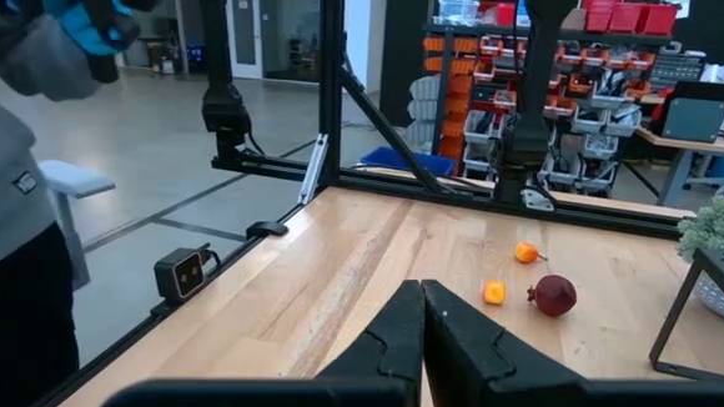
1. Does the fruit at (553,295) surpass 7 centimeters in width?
no
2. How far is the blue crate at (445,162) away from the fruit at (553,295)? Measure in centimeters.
The distance is about 218.8 centimeters.
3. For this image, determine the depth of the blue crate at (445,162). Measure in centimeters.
It's roughly 259.4 centimeters from the lens.
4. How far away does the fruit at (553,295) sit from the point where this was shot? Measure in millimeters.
Somewhere near 475 millimeters.
